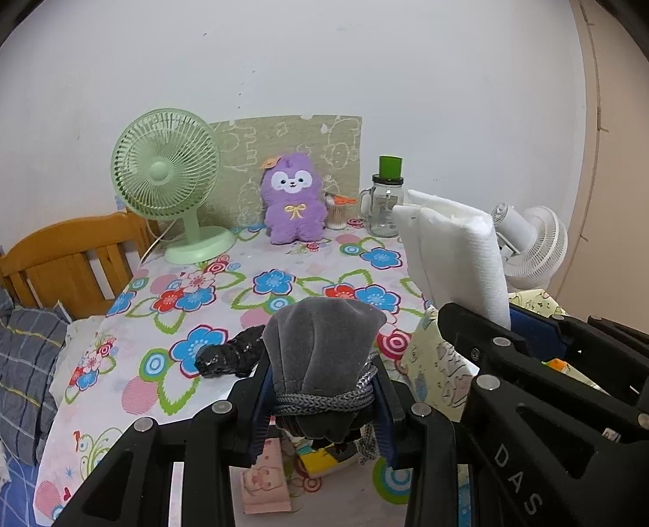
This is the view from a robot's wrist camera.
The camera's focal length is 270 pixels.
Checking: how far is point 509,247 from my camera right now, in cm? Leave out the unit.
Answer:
68.7
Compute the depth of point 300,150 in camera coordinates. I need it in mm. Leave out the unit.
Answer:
629
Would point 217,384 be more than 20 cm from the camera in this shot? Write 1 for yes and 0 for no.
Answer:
1
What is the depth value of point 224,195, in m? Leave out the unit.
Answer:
0.644
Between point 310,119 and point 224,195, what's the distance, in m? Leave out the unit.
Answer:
0.289
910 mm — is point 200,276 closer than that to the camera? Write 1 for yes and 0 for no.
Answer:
1
